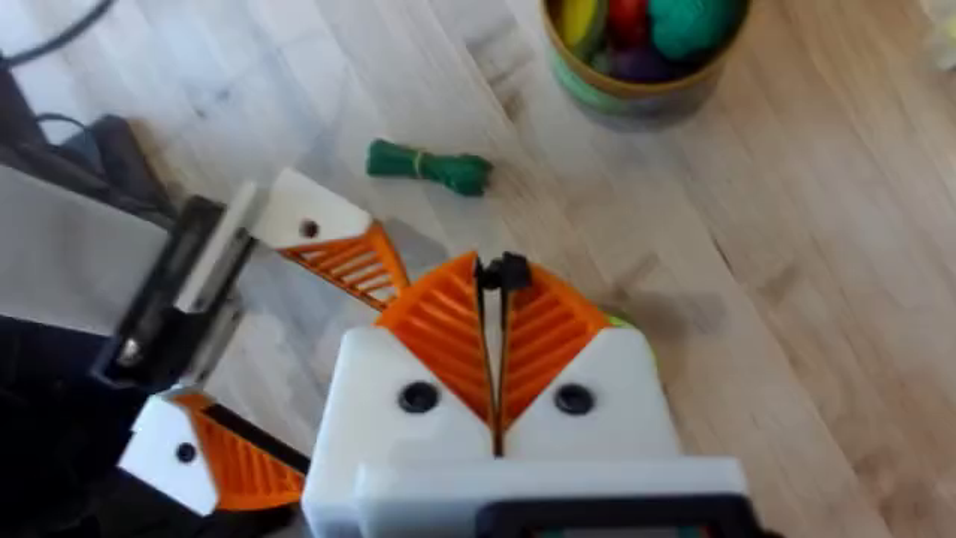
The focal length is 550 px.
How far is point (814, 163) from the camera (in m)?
0.449
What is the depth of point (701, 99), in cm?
46.0
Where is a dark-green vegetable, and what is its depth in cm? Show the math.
Position in the image: (429, 165)
Opposite edges: (367, 157), (488, 178)
Apparent size = √((488 - 367)² + (178 - 157)²) = 123 px
Real size ≈ 10.0 cm
Distance = focal length · real size / apparent size = 550 · 10.0 / 123 = 44.7 cm
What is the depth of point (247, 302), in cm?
46.8
